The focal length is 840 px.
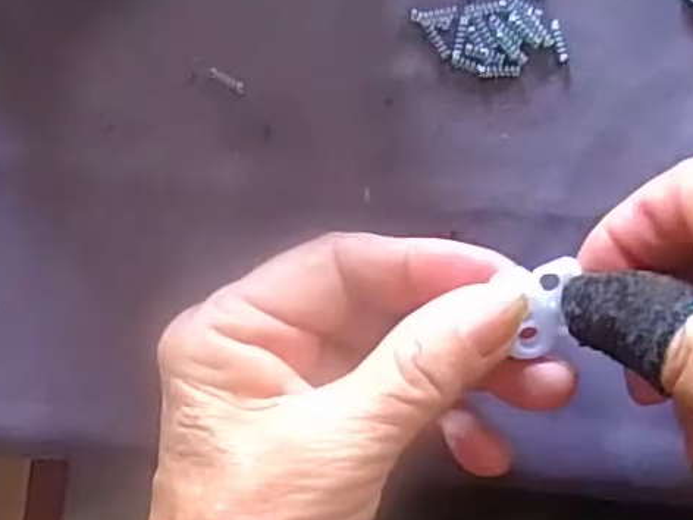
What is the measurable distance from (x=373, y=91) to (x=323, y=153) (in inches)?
0.90

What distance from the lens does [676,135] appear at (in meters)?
0.23

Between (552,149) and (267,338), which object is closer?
(267,338)

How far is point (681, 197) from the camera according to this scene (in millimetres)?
174

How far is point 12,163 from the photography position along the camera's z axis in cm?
26.3

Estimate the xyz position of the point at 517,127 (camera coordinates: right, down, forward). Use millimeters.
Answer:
(49, -38, 240)

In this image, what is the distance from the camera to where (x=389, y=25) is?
0.24 meters

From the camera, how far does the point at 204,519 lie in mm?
183

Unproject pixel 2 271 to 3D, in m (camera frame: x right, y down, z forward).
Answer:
(-0.104, 0.004, 0.263)

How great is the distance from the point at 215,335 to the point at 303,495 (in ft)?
0.14

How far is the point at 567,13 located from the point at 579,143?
3.6 cm

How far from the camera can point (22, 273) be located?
263 millimetres

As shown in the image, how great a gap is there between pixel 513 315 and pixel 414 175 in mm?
70

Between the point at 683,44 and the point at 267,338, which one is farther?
the point at 683,44

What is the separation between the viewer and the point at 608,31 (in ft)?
0.77

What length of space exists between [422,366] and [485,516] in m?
0.15

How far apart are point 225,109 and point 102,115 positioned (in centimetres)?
3.8

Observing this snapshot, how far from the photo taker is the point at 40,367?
263mm

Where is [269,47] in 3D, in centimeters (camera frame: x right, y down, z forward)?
(-2.2, -6.1, 24.8)

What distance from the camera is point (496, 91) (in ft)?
0.79
